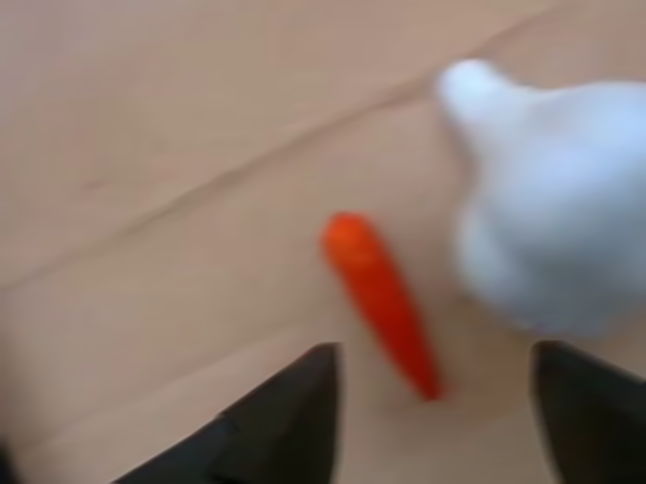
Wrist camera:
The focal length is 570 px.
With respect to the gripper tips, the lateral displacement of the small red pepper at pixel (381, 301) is 1.0 centimeters to the left.
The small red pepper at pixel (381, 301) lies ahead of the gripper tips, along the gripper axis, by 4.0 centimeters.
